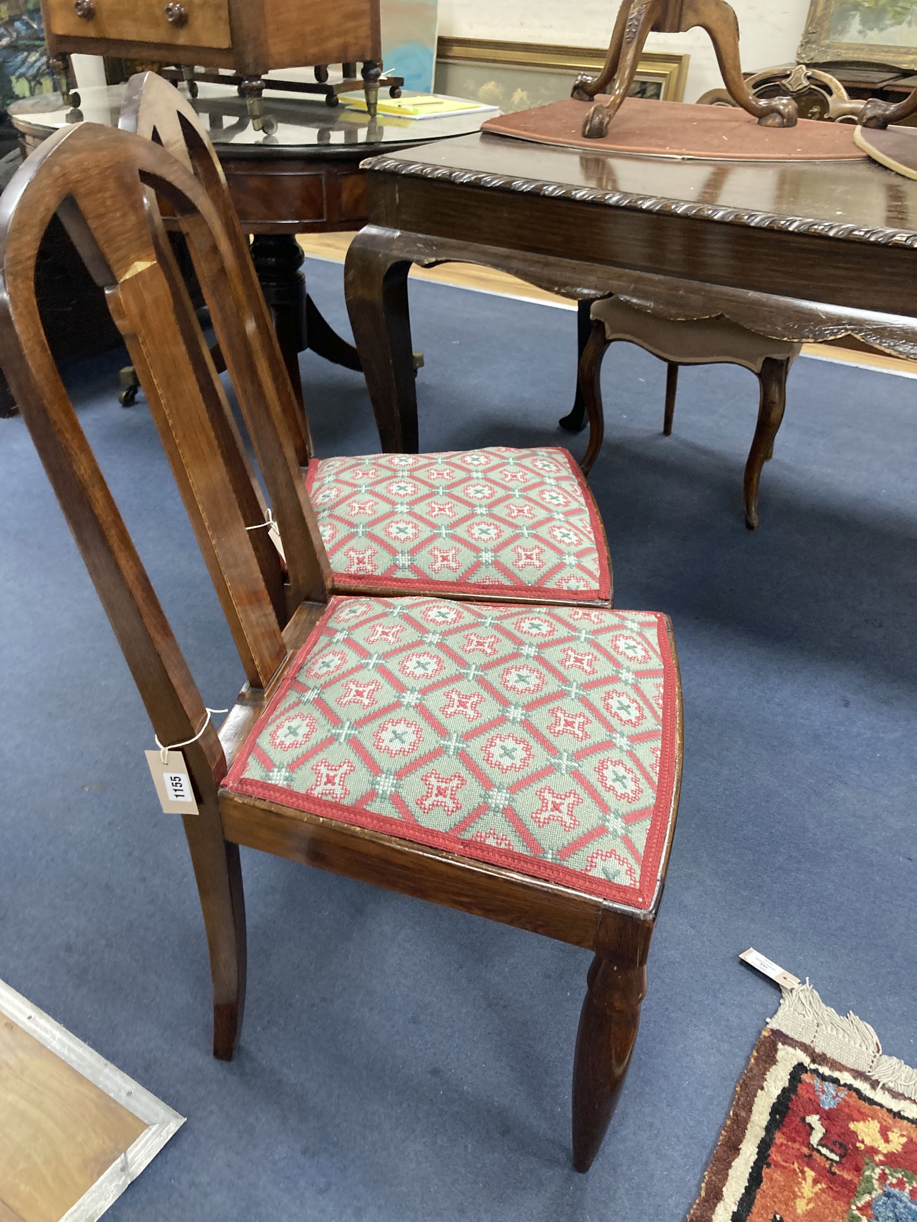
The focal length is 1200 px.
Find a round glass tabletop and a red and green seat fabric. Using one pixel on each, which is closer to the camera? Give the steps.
Round glass tabletop: pixel (241, 131), depth ≈ 191.2 cm
Red and green seat fabric: pixel (484, 737), depth ≈ 121.9 cm
Compare the depths: 121.9 < 191.2
Answer: red and green seat fabric
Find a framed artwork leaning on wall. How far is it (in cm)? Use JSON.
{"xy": [542, 72], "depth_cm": 370.0}
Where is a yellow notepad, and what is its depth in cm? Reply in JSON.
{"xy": [415, 105], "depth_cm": 213.7}
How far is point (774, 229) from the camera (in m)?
1.48
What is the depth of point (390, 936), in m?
1.51
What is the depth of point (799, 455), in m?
2.48
